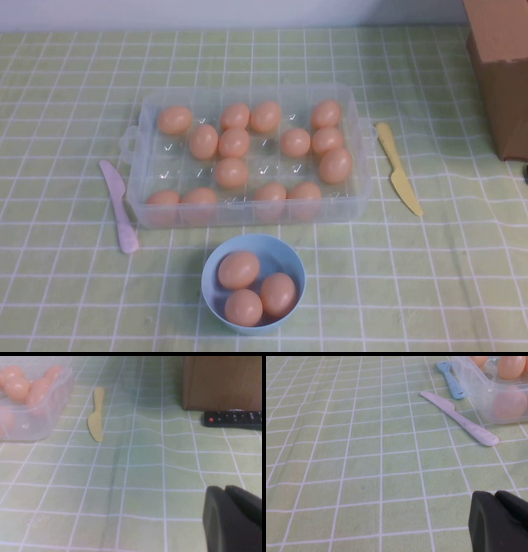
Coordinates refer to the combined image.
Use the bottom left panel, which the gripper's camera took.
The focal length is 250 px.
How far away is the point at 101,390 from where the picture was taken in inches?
19.58

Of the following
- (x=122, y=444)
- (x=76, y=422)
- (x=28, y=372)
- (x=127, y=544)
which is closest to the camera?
(x=127, y=544)

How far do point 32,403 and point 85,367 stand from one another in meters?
0.24

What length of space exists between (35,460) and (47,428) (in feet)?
0.20

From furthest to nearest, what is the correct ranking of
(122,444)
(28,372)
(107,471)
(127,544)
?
1. (28,372)
2. (122,444)
3. (107,471)
4. (127,544)

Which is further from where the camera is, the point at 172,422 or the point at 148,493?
the point at 172,422

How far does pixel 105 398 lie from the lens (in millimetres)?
478

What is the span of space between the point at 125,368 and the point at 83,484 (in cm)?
37.0

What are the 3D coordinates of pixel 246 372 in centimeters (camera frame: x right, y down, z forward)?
(17.7, -12.7, 37.3)

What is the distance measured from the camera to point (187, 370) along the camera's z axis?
39.6 centimetres

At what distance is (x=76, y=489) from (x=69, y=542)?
7.2 cm

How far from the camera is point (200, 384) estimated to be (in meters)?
0.40

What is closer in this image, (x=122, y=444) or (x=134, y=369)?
(x=122, y=444)

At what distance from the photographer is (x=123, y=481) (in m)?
0.31

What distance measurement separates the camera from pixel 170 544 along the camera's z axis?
0.24m

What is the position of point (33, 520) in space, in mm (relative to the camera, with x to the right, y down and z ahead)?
(-104, 71, 275)

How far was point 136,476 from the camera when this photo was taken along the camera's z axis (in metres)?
0.32

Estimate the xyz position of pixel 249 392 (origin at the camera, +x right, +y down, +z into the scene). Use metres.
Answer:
(0.191, -0.102, 0.393)

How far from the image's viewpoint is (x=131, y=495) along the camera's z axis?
0.967 ft

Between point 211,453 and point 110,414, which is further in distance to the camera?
point 110,414

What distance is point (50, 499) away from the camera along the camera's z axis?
297 millimetres

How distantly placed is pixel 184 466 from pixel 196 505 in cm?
6.4

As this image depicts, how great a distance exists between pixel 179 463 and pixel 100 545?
153 mm
